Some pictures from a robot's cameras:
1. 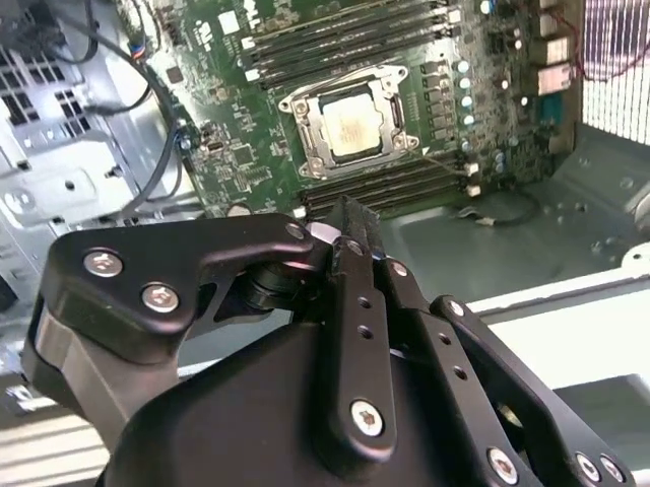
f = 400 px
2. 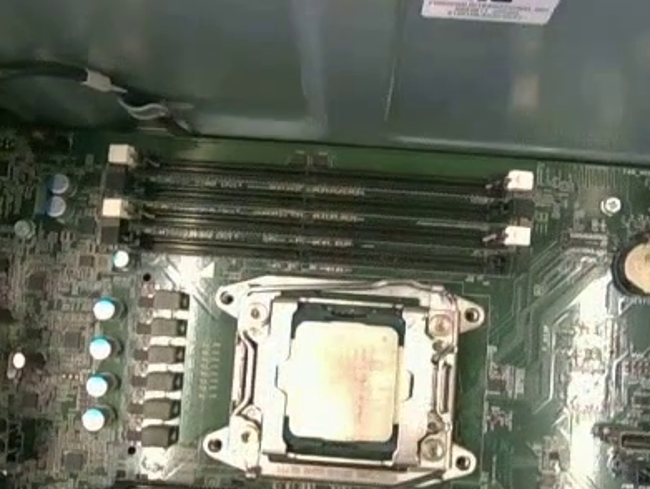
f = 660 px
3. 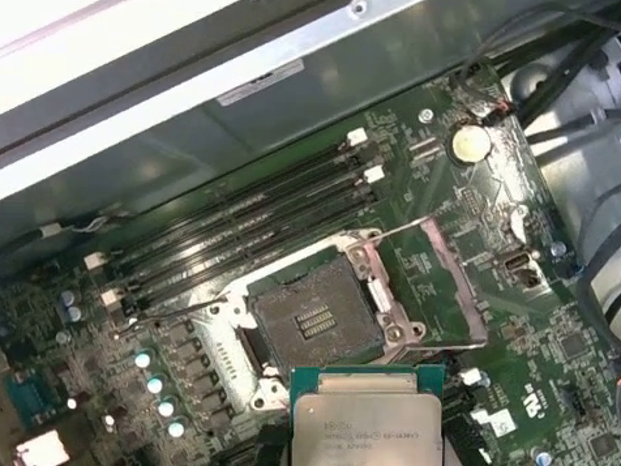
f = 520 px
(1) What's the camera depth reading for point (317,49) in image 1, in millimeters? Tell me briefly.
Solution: Close to 301 millimeters.
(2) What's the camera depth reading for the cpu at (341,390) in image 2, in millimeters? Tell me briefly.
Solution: About 243 millimeters.
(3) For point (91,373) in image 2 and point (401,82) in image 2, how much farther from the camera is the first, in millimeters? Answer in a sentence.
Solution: Depth difference is 51 millimeters.
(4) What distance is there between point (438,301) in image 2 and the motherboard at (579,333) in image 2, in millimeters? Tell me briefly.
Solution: Somewhere around 57 millimeters.
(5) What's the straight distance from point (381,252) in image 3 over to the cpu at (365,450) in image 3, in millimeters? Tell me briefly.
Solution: Around 147 millimeters, point to point.
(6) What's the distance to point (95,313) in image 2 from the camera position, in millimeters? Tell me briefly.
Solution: Estimated at 251 millimeters.
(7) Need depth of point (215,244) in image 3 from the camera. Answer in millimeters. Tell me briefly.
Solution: Estimated at 279 millimeters.
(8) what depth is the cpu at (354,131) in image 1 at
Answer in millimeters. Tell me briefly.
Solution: Estimated at 324 millimeters.
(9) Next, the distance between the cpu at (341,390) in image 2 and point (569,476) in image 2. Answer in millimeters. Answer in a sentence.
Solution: The distance is about 94 millimeters.
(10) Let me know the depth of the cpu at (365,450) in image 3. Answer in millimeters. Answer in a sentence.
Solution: The cpu at (365,450) in image 3 sits about 141 millimeters away.
